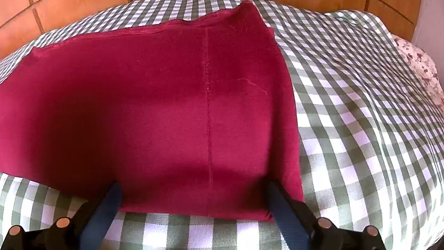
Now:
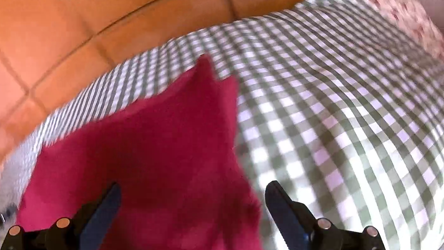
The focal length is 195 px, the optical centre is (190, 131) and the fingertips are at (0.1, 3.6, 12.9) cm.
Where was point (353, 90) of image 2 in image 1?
[368, 87]
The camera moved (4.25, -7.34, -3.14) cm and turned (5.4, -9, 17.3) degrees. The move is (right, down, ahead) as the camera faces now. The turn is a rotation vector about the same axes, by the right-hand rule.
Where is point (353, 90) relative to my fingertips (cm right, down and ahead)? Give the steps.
Same point in image 1: (368, 87)
Lens distortion: too large to triangulate
Estimated depth ≈ 18.4 cm
Right of the camera ≈ 21.4 cm
Down from the camera ≈ -5.4 cm
Offset = (right, down, depth) − fingertips = (21.4, -5.4, 18.4) − (0.1, 3.6, 12.9) = (21.3, -9.0, 5.5) cm
Between the fingers? no
